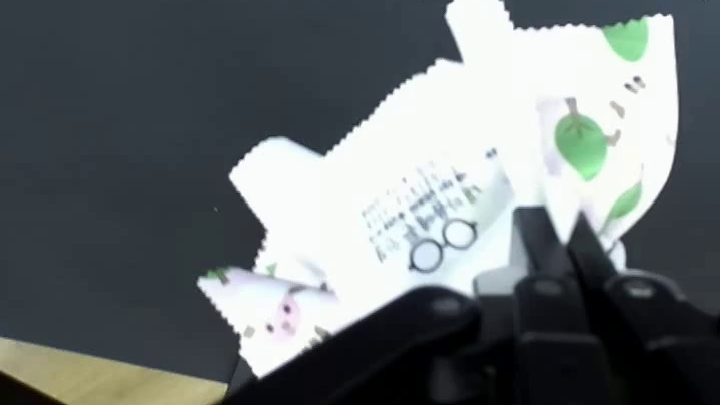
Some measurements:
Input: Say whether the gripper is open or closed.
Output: Nearly closed
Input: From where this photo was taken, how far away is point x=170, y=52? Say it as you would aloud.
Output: Four hundred forty-five millimetres.
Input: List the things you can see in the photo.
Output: A crumpled white printed cloth with zigzag edges, a black gripper, a dark surface and a bit of light wood are in view.
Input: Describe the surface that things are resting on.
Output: Things are resting on a dark, plain surface, with light wood showing at one corner.
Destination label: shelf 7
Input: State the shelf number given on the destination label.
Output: The destination label gives shelf 7.
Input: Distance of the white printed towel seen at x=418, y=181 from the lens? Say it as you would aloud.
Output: One hundred ninety-seven millimetres.
